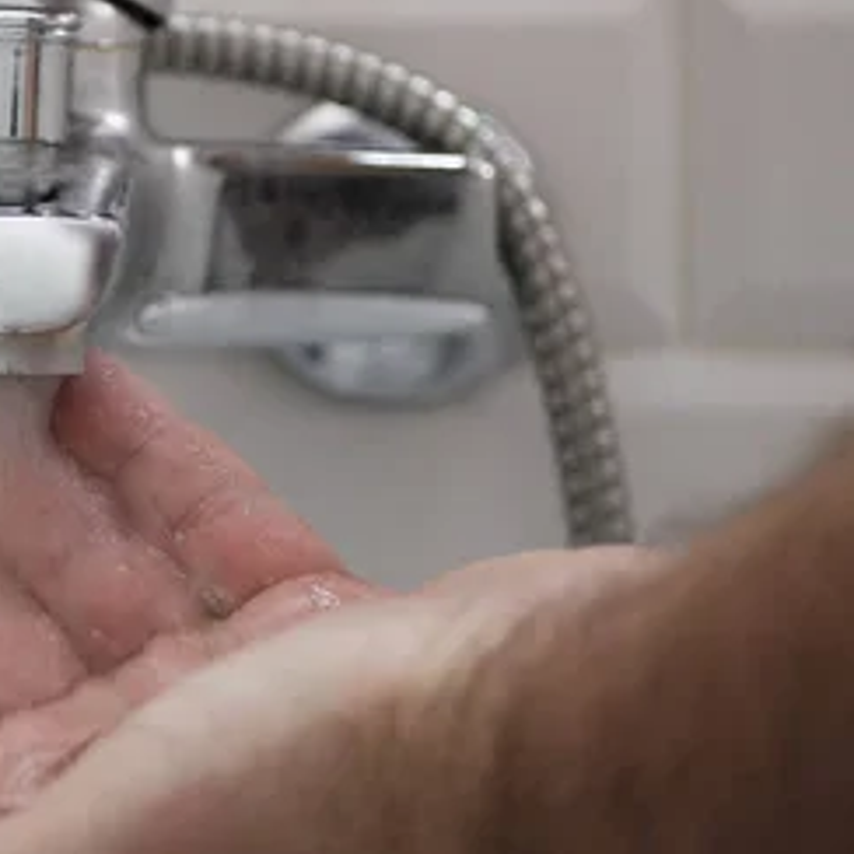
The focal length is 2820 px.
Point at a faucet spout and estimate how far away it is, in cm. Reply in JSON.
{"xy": [15, 208], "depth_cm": 47.9}
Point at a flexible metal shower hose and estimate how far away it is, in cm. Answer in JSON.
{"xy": [512, 204], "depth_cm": 54.9}
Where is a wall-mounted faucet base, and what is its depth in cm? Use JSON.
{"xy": [260, 222], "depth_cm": 53.1}
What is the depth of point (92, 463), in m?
0.523
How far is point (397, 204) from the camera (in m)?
0.536
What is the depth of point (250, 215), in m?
0.530
